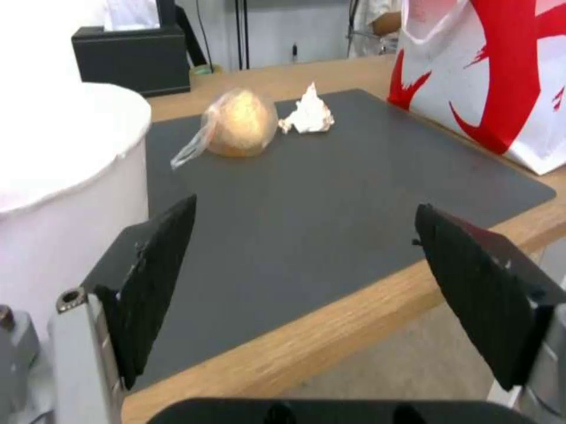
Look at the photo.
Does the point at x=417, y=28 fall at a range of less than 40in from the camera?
yes
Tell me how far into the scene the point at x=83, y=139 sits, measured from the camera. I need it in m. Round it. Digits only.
0.30
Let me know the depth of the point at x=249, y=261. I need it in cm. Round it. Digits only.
26
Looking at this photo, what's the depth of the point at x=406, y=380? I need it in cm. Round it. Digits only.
105
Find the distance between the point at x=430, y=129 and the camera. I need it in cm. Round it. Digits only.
48
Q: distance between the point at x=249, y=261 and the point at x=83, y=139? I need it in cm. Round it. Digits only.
21
